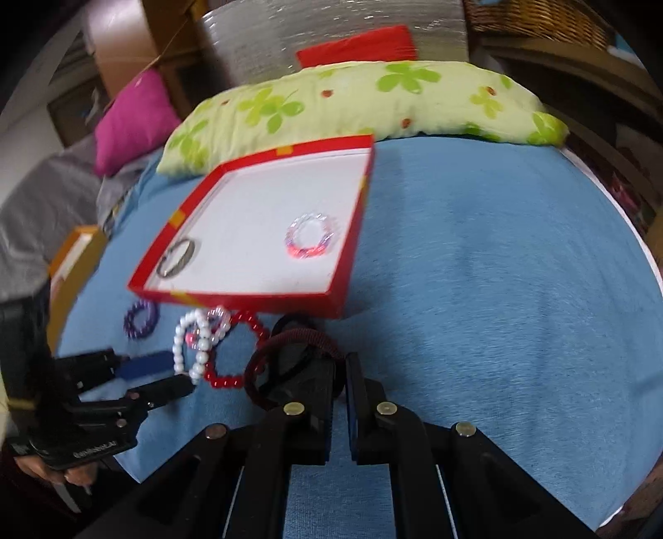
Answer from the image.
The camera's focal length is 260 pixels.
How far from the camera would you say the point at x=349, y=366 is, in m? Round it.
0.11 metres.

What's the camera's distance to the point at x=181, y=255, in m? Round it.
0.27 metres.

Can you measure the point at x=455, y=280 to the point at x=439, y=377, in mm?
76 millimetres.

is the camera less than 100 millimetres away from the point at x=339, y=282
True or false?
False.

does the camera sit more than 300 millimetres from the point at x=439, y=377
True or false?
False.

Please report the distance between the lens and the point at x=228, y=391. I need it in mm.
164 millimetres.

